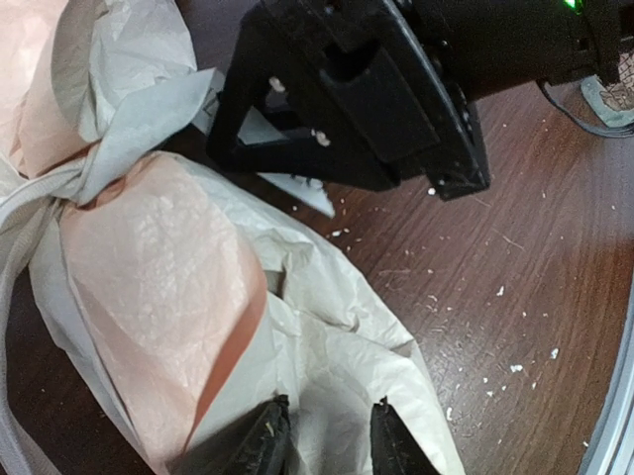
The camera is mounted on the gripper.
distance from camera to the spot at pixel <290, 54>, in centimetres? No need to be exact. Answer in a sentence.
The range from the camera to the spot at pixel <290, 54> is 7 centimetres.
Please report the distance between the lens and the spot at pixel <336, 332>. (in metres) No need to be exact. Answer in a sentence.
In camera coordinates, the spot at pixel <336, 332> has a depth of 0.12 metres.
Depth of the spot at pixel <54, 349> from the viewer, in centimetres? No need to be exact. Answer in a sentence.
Looking through the camera, the spot at pixel <54, 349> is about 10 centimetres away.
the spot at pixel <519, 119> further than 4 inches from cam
Yes.
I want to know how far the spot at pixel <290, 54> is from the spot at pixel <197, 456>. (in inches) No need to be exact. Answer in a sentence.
Taking depth into account, the spot at pixel <290, 54> and the spot at pixel <197, 456> are 4 inches apart.
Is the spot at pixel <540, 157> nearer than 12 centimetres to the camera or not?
No.
